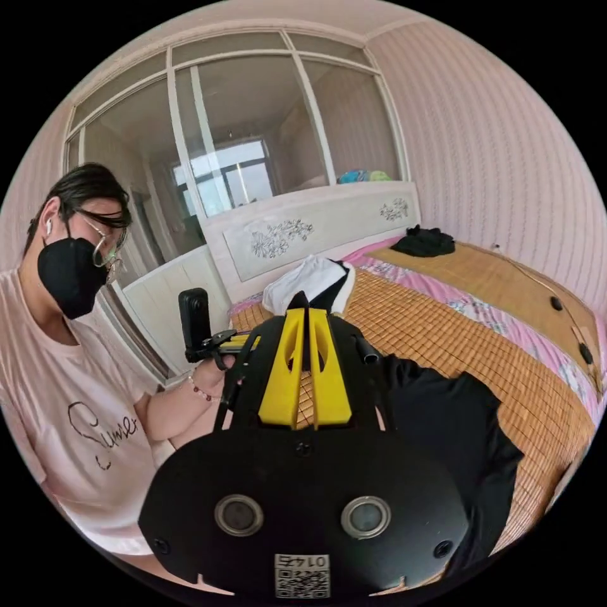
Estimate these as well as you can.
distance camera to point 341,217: 121.8 centimeters
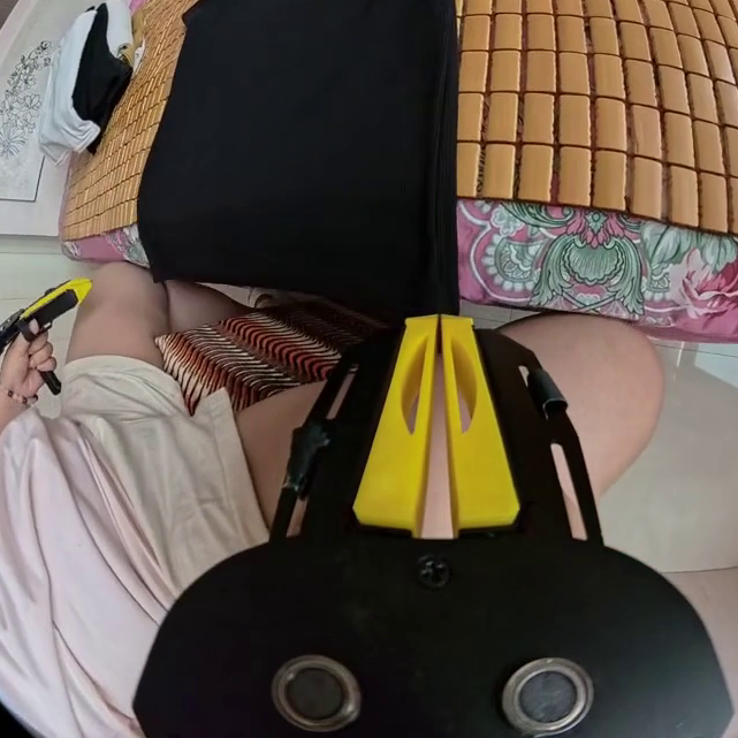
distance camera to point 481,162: 17.8 centimeters
